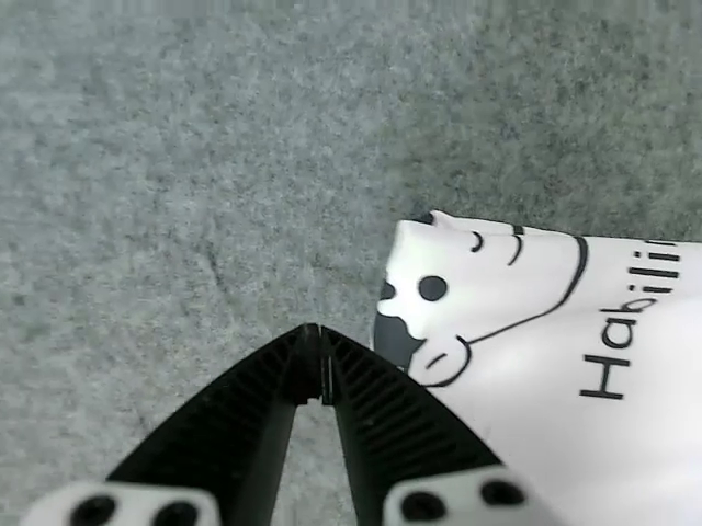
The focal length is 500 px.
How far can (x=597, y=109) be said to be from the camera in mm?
188

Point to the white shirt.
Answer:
[550, 352]

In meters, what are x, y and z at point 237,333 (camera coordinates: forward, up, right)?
(0.198, -0.030, -0.040)

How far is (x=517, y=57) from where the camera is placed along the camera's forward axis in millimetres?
186

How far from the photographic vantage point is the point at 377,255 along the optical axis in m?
0.195

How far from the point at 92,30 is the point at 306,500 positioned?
20.1 centimetres

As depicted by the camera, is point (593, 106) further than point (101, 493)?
Yes

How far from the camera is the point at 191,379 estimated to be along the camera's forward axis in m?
0.201

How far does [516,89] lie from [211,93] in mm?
114

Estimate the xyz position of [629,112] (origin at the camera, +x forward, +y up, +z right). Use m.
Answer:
(0.187, 0.055, 0.109)

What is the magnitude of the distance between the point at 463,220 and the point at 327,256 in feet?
0.175

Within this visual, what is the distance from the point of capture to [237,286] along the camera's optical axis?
0.643 feet

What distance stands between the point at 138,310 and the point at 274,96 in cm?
9.8

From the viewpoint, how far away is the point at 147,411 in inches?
7.96

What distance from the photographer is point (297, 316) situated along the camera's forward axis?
0.198 meters

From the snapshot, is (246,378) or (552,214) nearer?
(246,378)

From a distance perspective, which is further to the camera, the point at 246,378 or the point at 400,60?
the point at 400,60

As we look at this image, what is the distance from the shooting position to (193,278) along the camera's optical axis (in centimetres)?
19.5
